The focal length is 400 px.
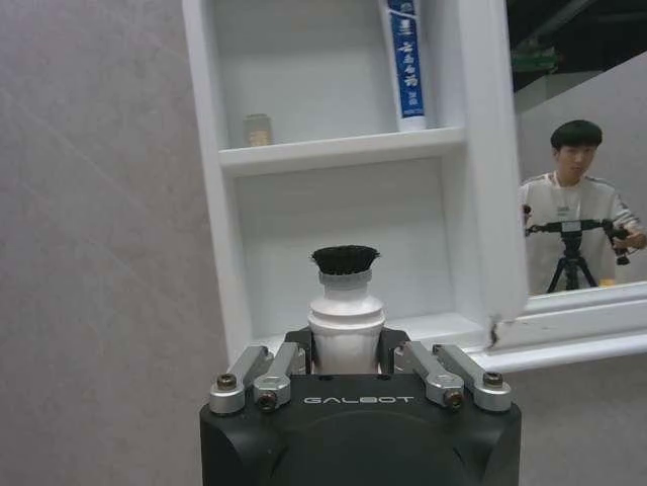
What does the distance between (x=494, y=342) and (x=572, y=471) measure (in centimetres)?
30.6

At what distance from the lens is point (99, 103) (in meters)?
0.49

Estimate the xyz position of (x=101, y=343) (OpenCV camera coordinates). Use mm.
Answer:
(-290, 124, 514)

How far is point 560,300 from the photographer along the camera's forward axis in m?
0.42

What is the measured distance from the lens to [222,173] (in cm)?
41.2

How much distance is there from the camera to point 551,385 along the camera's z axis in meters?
0.55

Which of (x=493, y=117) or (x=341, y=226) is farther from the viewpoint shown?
(x=341, y=226)

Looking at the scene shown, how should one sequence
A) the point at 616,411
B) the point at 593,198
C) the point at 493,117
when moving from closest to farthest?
the point at 493,117, the point at 593,198, the point at 616,411

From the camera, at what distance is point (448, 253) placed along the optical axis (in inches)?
20.79

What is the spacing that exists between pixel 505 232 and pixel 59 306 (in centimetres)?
54.6

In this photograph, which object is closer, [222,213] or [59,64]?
[222,213]

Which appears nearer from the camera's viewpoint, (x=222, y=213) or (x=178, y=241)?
(x=222, y=213)

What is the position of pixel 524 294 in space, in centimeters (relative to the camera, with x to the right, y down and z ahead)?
(20.9, 4.8, 41.4)

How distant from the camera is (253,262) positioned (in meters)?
0.51

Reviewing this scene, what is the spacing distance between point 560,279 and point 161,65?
1.802ft

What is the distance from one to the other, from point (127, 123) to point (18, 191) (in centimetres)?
16.3

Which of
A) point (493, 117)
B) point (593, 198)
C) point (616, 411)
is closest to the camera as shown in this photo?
point (493, 117)

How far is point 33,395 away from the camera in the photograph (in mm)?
513

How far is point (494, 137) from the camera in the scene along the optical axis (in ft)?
1.32

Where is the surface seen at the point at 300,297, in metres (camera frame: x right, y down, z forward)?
(-0.031, 0.063, 0.515)

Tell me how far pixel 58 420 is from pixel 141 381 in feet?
0.39

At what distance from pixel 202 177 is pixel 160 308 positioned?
0.583ft

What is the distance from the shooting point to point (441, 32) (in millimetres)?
430
